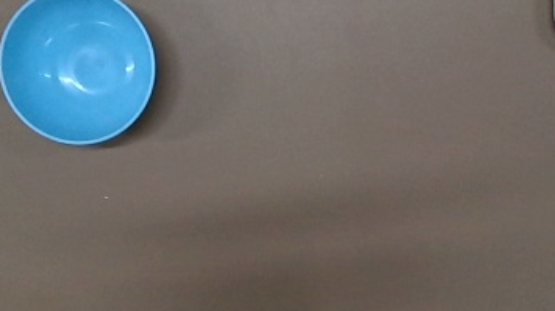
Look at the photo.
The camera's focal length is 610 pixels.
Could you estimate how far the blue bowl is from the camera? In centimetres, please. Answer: ~54.8 cm
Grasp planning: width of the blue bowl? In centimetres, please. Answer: ~13.4 cm
